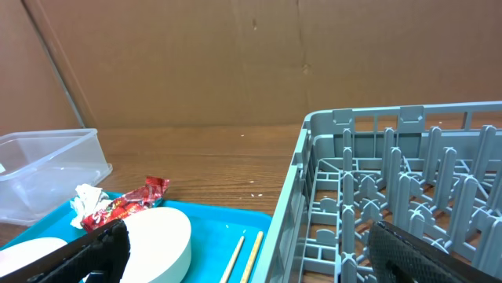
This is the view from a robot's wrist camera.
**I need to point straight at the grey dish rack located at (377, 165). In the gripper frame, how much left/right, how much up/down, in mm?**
right 203mm and down 133mm

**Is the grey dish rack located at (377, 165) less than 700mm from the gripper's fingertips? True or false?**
true

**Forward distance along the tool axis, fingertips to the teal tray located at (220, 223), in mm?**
209mm

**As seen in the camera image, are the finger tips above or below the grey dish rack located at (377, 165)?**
below

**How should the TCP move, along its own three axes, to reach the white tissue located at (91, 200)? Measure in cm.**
left 25.7cm, down 18.8cm and forward 25.8cm

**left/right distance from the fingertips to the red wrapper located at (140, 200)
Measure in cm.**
left 17.5cm

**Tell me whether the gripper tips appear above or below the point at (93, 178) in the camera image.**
below

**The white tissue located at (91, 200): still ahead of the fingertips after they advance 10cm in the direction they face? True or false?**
true

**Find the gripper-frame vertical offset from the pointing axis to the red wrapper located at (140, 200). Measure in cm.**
down 18.3cm

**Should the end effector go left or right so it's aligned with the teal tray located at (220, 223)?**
left

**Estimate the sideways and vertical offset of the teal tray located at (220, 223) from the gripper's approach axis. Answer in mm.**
left 41mm and down 187mm

